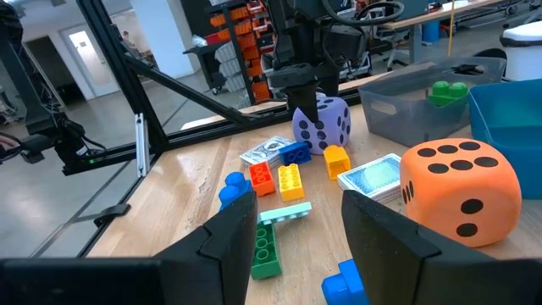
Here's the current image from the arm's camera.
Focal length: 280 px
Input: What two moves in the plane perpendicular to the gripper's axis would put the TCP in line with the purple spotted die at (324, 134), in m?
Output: 0.074 to the right; 0.072 down
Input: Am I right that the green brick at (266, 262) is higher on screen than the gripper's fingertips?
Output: no
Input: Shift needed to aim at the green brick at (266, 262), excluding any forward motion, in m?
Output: 0.017 to the left; 0.147 down
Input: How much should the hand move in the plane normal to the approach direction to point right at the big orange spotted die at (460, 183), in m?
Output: 0.146 to the right; 0.047 down
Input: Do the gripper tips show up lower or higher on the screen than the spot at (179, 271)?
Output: higher
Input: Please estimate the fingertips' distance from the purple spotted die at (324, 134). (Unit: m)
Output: 0.352
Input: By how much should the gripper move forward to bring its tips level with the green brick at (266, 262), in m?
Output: 0.128
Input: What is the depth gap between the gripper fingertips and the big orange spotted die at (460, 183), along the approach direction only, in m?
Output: 0.109
